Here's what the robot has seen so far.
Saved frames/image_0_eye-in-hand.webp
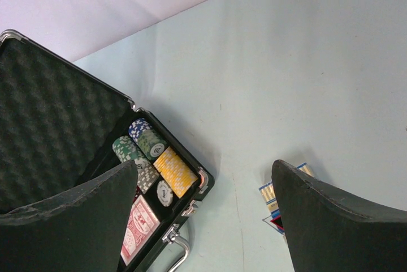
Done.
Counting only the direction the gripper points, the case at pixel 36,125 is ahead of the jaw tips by 17.9cm.
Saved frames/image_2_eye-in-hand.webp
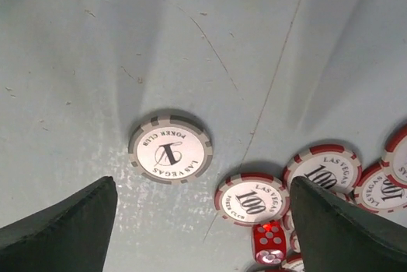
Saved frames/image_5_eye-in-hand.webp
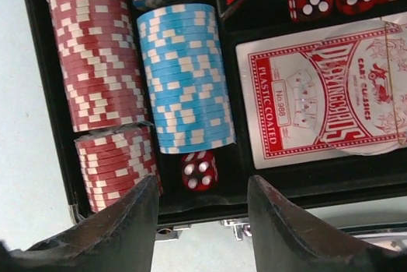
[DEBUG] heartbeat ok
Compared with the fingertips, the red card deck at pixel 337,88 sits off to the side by 6.6cm right.
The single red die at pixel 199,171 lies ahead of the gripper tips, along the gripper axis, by 1.8cm.
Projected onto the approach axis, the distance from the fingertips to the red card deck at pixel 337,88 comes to 4.3cm.
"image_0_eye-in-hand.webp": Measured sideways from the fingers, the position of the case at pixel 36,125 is 26.9cm left.
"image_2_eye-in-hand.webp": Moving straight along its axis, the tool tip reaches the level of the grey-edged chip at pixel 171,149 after 1.7cm.
